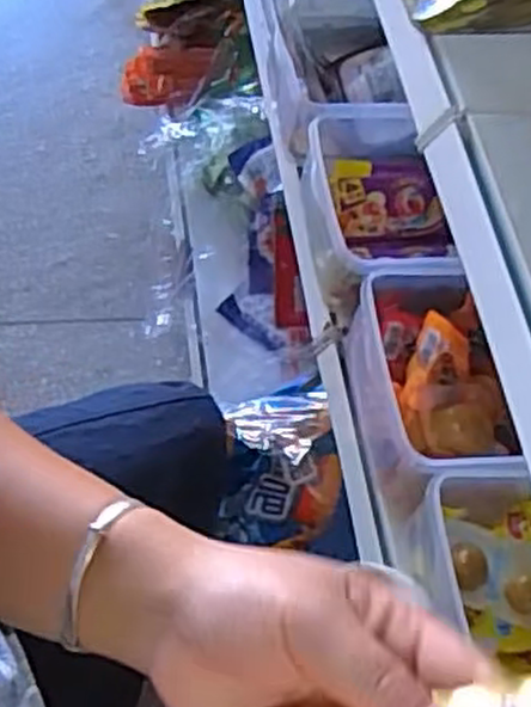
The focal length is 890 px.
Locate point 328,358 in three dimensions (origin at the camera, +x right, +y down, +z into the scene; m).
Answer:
(0.050, 0.001, 0.780)

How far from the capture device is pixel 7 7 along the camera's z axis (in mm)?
1549

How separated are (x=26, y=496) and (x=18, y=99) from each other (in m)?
1.234

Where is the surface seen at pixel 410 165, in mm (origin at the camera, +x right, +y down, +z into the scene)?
(130, -176, 832)

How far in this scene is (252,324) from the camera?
1106mm

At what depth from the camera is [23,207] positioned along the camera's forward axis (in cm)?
131.7

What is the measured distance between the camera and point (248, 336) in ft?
3.607

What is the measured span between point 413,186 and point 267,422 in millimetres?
256

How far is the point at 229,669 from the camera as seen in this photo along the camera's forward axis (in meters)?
0.315

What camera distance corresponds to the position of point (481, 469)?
2.083 feet

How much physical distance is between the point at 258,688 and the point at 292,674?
0.018 meters

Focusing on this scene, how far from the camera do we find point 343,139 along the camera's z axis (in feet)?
2.689

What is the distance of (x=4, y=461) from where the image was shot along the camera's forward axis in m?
0.356

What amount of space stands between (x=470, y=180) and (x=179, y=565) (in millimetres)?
309

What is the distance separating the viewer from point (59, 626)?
350mm

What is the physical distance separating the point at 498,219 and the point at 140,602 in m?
0.305

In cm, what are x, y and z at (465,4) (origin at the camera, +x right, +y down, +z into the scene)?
(12.3, -22.0, 55.9)
